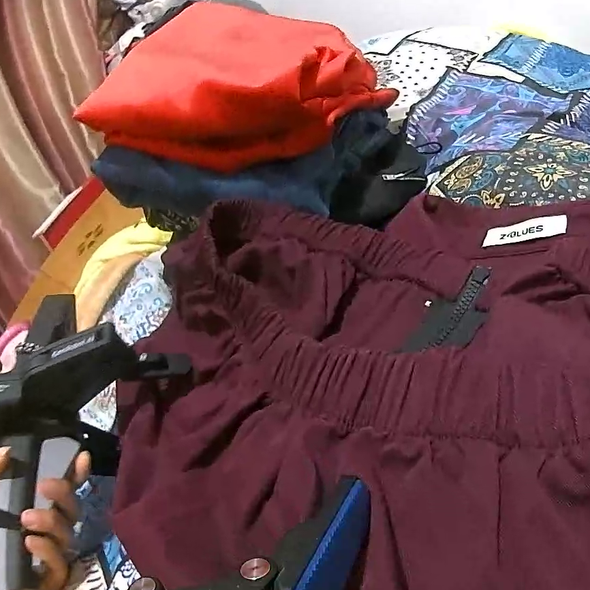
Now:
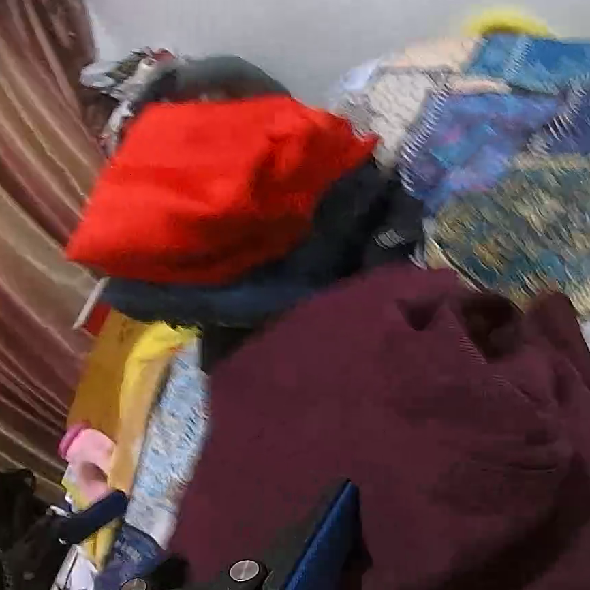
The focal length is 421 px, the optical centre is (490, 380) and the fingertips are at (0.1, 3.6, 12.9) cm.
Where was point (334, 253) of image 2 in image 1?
[337, 180]
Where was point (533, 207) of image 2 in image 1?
[544, 169]
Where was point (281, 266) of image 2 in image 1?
[290, 170]
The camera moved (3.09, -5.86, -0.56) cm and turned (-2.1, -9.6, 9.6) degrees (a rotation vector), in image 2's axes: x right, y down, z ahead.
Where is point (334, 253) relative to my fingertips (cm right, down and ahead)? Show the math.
Match in image 1: (337, 180)
Lens distortion: too large to triangulate
Depth by eye ≈ 31.9 cm
Right of the camera ≈ -12.8 cm
Down from the camera ≈ -10.5 cm
From the fingertips = (right, down, depth) - fingertips = (-12.8, -10.5, 31.9) - (0.1, 3.6, 12.9) = (-12.9, -14.1, 19.0) cm
If I closed now, would that point be between the fingertips? no
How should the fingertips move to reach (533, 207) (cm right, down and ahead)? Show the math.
Match in image 1: (544, 169)
Lens distortion: too large to triangulate
Depth by eye ≈ 29.3 cm
Right of the camera ≈ 3.2 cm
Down from the camera ≈ -12.8 cm
From the fingertips = (right, down, depth) - fingertips = (3.2, -12.8, 29.3) - (0.1, 3.6, 12.9) = (3.1, -16.4, 16.4) cm
If I closed now, would that point be between the fingertips? no
